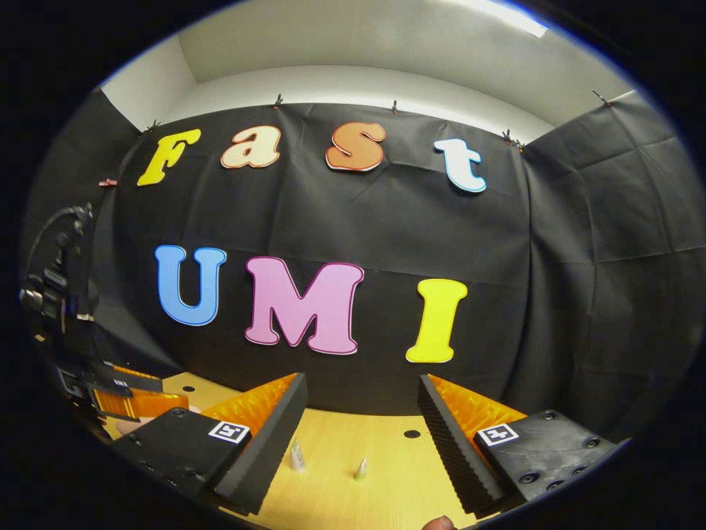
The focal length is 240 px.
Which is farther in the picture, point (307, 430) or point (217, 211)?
point (217, 211)

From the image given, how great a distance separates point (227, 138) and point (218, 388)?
3.787ft

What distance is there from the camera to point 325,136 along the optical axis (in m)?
0.767

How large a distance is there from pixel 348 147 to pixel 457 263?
59.0cm

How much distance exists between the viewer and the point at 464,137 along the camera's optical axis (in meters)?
0.788

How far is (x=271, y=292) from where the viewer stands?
66.8 cm

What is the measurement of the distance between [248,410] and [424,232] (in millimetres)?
693

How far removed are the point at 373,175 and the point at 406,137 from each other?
26.1 cm

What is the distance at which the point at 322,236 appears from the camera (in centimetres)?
68.8

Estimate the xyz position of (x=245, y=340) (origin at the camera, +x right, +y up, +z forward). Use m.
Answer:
(-0.351, -0.274, 0.671)

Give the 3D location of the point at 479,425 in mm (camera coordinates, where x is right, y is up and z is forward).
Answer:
(52, -76, 65)

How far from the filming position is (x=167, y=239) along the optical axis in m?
0.675

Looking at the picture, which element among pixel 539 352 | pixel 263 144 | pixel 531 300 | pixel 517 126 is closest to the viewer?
pixel 539 352

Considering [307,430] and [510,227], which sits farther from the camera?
[510,227]

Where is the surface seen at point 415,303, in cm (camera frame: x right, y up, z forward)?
(18.2, -12.9, 66.4)

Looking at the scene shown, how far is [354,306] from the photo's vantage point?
66.3cm

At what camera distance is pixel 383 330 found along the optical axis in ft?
2.163

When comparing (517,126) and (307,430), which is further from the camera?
(517,126)

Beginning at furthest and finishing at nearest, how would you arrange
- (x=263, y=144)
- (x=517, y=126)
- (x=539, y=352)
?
(x=517, y=126) → (x=263, y=144) → (x=539, y=352)

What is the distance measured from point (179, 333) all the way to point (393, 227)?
2.941 feet

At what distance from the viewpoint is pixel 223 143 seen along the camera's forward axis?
0.736 meters

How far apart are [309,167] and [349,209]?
23.4 cm

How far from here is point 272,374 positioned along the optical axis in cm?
67.3
